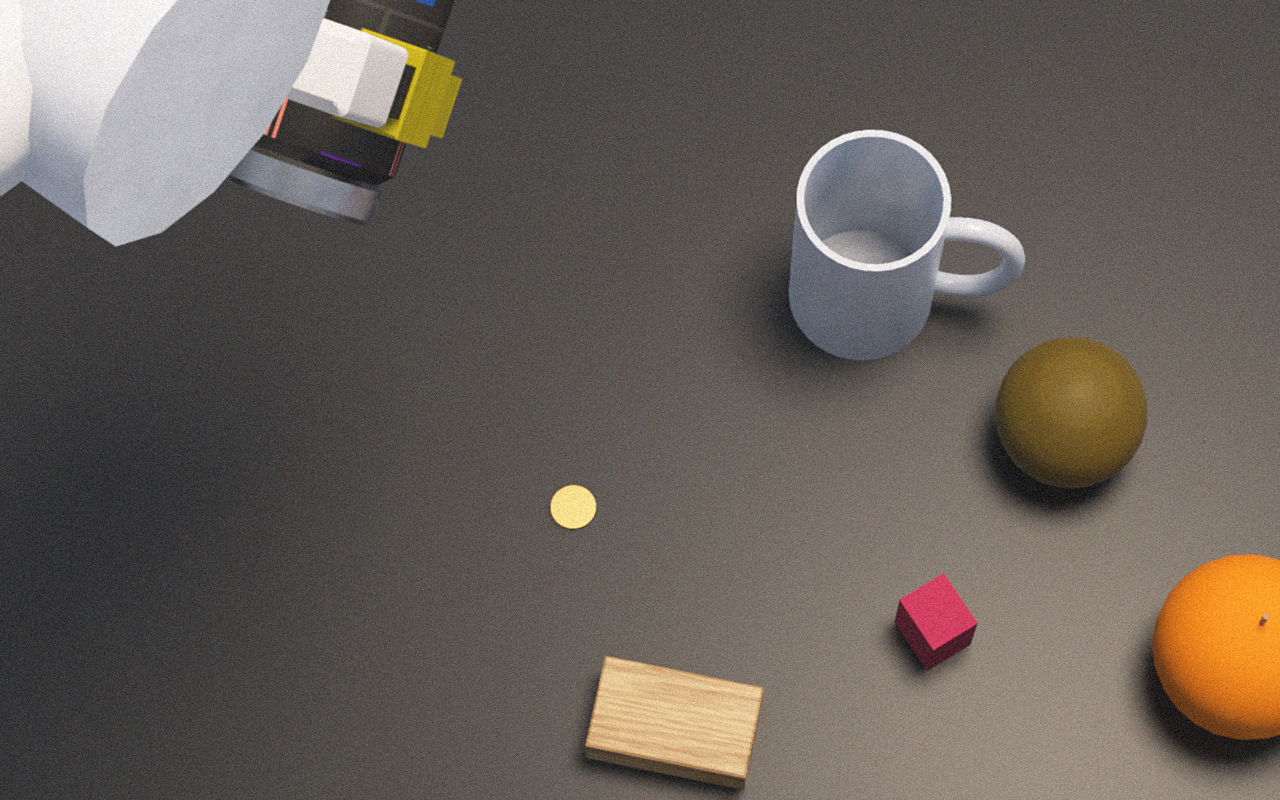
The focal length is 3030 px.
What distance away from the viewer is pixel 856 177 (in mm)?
1345

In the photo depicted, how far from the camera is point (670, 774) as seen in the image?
1316mm

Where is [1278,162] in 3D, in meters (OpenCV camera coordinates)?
(0.298, -0.111, 1.414)

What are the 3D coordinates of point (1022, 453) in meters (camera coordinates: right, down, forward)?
(0.167, 0.023, 1.322)

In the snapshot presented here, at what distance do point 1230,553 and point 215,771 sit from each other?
458mm

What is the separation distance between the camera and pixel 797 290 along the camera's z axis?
1358 millimetres

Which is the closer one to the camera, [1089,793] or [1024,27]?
[1089,793]

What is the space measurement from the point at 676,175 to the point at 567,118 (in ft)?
0.194

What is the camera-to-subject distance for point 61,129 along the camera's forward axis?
2.547ft

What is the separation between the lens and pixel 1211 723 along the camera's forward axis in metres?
1.280

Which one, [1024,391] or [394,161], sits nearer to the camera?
[394,161]

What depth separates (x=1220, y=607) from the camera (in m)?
1.268

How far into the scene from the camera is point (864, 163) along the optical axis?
1.332 metres

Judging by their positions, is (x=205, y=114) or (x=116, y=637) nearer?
(x=205, y=114)

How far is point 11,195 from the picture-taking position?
1418 millimetres

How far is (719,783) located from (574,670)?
0.082 m

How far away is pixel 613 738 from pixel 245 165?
348mm
